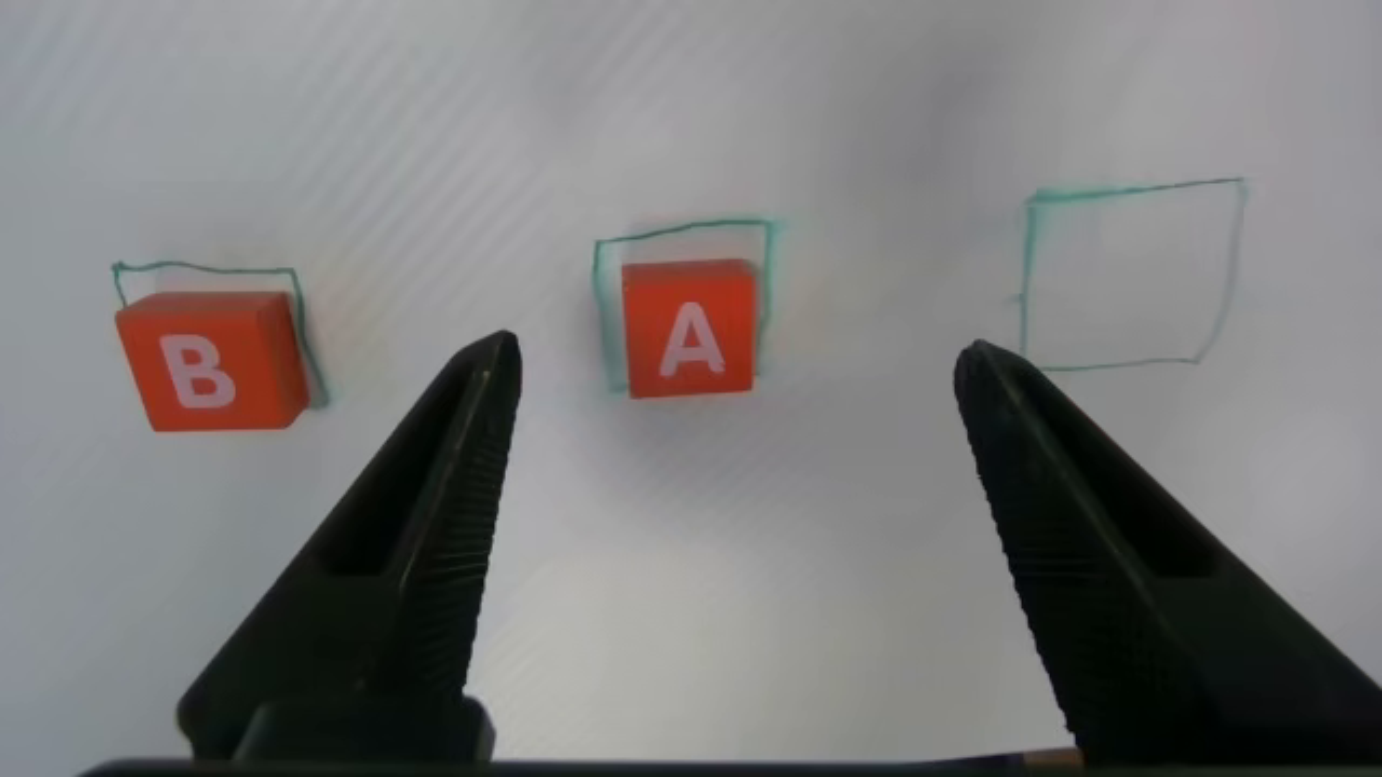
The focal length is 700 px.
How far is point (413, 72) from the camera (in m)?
0.15
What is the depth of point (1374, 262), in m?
0.19
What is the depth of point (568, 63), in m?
0.15
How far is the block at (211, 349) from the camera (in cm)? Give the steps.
Real size ≈ 3.1 cm
Edge pixels: (210, 293), (214, 429)
Size in the image = √((214 − 210)² + (429 − 293)²) = 136 px
Distance = focal length × real size ÷ size in the image = 700 × 3.1 ÷ 136 = 16.0 cm
